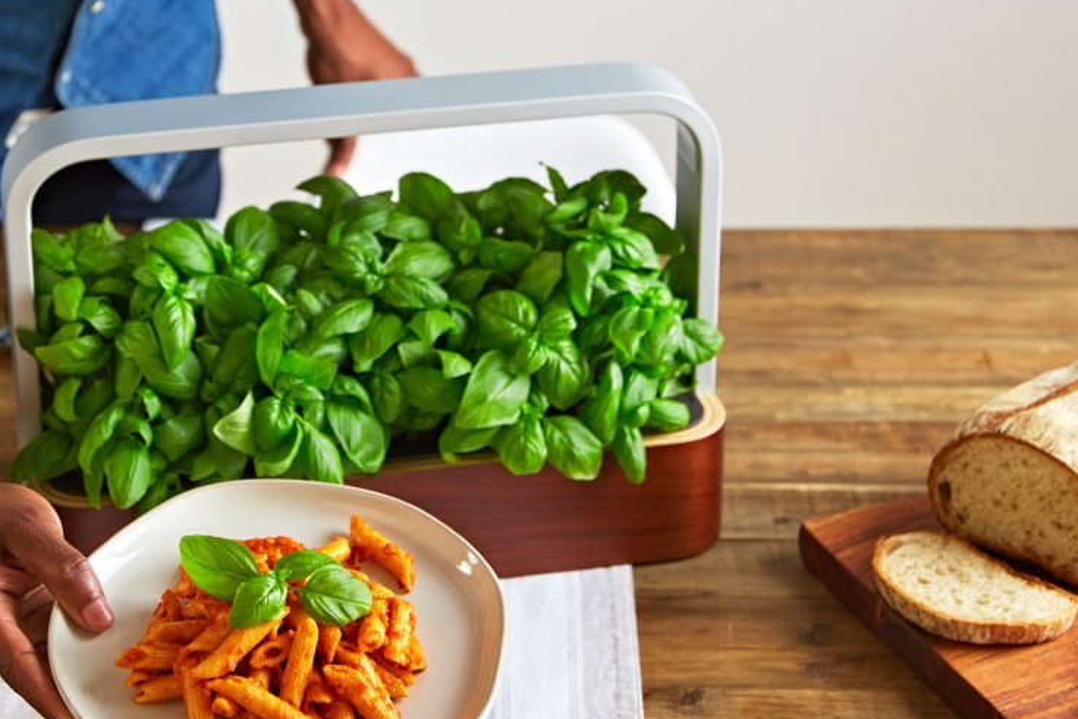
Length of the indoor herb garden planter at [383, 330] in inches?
16.3 inches
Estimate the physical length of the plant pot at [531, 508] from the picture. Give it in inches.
15.7 inches
